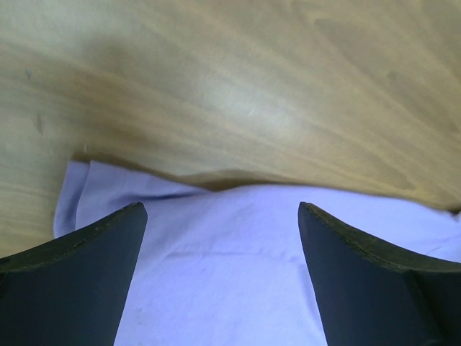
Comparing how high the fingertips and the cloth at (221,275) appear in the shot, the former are higher.
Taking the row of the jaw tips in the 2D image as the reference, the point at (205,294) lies below it.
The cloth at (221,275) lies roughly 12.0 centimetres from the fingertips.
